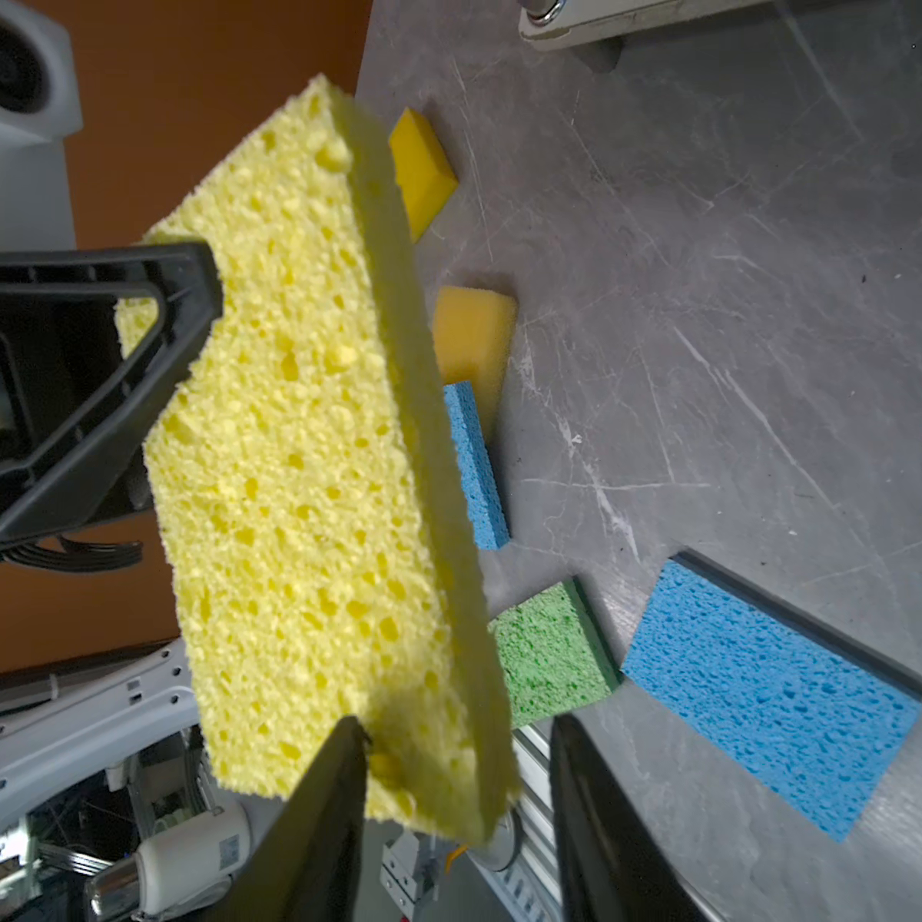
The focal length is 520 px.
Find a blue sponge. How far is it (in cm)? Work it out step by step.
Pixel: (793, 699)
Edges: (726, 751), (805, 619)
Span in pixels = √((805 − 726)² + (751 − 619)²) = 154 px
Real span ≈ 7.8 cm
Distance = focal length × real span / span in pixels = 520 × 7.8 / 154 = 26.3 cm
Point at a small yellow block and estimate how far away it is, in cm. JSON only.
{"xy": [424, 174], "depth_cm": 44.1}
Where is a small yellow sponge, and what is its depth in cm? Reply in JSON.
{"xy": [332, 612], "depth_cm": 9.9}
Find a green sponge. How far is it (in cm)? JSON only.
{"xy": [558, 664], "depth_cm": 34.4}
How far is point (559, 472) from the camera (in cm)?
36.9
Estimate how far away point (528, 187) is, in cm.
39.3
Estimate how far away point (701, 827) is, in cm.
29.6
